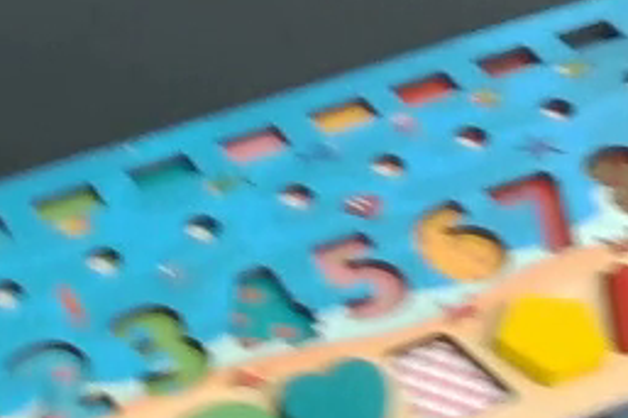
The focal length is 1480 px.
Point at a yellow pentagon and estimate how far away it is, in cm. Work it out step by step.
Position in the image: (553, 338)
Edges: (492, 341), (607, 341)
Size in the image = 607 − 492 = 115 px
True size ≈ 3.7 cm
Depth = focal length × true size / size in the image = 1480 × 3.7 / 115 = 47.6 cm
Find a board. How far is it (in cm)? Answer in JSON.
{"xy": [37, 326], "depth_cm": 48.7}
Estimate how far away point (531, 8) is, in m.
0.61
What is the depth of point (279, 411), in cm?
45.9
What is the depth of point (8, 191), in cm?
53.3
